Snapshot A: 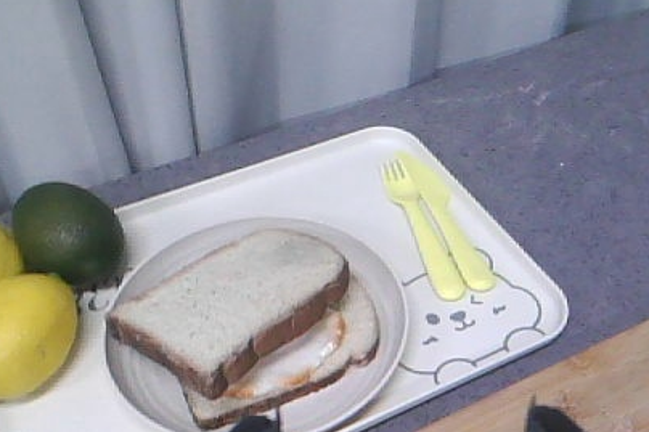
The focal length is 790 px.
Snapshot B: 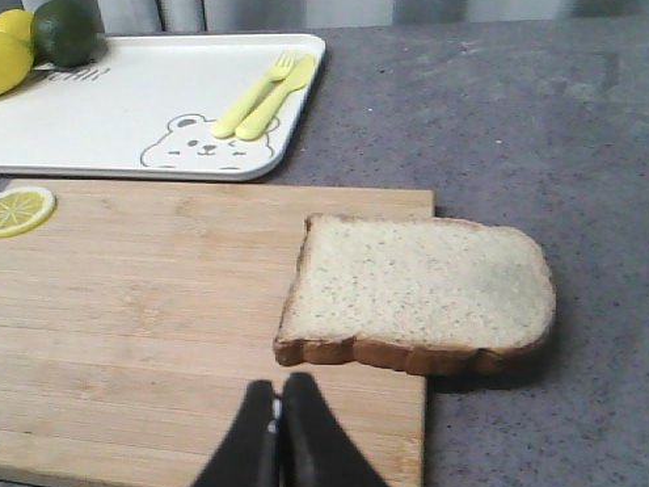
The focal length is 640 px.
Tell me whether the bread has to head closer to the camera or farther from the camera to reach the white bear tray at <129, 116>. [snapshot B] Farther.
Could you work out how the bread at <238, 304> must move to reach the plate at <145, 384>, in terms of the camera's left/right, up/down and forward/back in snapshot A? 6.1 cm left / 5.1 cm down / 1.4 cm forward.
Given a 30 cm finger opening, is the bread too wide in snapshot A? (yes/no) No.
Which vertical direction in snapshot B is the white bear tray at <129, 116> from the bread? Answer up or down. Up.
